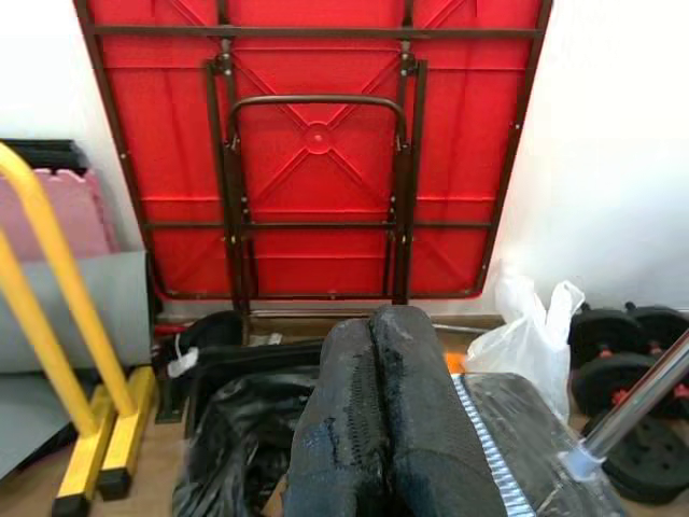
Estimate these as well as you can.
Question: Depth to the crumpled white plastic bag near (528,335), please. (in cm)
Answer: roughly 106.3 centimetres

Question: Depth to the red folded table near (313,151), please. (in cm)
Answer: roughly 94.3 centimetres

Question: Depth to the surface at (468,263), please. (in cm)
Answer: roughly 112.5 centimetres

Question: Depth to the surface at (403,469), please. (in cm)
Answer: roughly 6.0 centimetres

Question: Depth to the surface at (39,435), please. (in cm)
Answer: roughly 91.4 centimetres

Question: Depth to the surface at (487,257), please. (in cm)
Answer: roughly 110.3 centimetres

